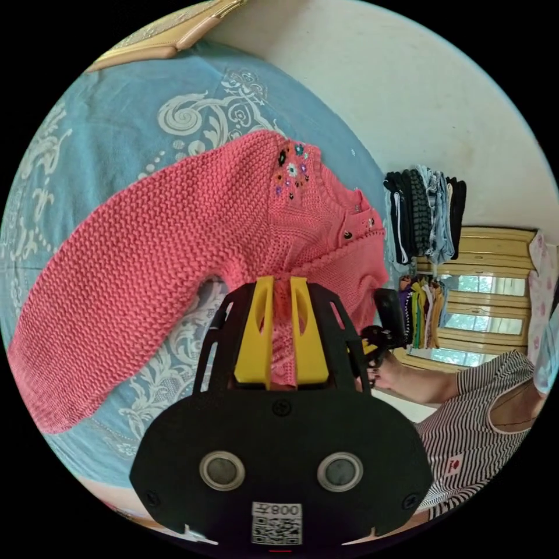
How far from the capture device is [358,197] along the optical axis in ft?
1.161

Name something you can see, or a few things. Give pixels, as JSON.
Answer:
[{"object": "blue patterned bedspread", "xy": [116, 134]}]

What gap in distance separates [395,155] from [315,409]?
786 millimetres

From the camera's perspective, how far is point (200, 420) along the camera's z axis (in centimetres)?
4.1

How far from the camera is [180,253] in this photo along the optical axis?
126 mm

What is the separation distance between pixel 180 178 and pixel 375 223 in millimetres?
480

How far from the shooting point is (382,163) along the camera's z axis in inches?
19.38

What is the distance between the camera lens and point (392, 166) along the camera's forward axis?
19.32 inches

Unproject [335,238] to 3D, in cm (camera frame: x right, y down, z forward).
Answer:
(9.9, -8.6, 28.8)

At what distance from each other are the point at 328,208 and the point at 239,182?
0.554 feet

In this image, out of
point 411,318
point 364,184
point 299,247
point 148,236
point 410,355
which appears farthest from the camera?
point 410,355

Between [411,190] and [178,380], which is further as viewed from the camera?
[411,190]

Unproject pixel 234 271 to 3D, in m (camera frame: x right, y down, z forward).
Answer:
(-0.044, -0.012, 0.149)

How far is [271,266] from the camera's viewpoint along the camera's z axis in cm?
17.7

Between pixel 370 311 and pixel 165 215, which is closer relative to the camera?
pixel 165 215

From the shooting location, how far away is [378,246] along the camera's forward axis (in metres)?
0.415

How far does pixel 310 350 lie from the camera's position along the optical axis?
7.3 centimetres

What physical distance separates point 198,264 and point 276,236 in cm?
9.1
